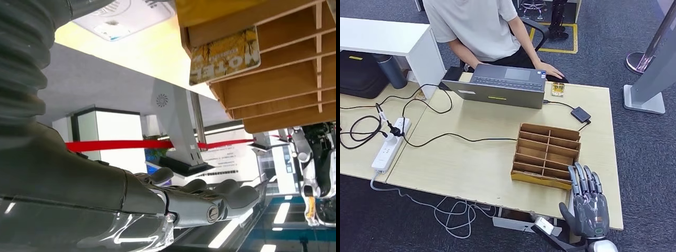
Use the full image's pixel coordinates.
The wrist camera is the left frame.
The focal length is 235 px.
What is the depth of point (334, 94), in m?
0.256
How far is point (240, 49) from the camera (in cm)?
17.3
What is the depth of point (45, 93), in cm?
257.6
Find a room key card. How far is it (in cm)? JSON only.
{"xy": [224, 55], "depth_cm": 17.8}
